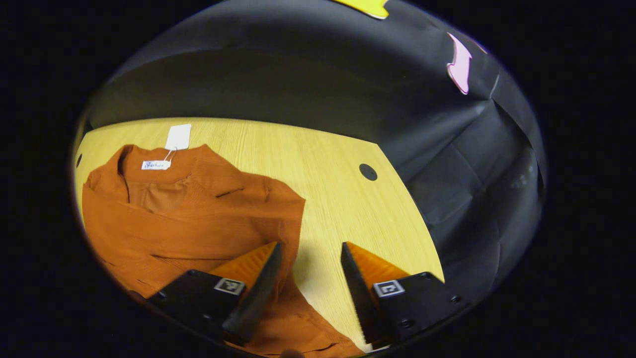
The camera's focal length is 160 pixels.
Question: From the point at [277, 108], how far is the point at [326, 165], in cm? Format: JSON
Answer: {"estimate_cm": 16.0}

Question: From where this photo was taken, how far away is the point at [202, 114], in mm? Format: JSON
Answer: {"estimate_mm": 232}

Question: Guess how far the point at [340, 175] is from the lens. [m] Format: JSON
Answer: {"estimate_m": 0.301}

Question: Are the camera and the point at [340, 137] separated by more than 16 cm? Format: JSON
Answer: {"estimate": true}

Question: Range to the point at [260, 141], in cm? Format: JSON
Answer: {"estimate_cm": 26.4}

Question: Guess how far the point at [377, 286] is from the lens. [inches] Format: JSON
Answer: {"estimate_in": 2.5}

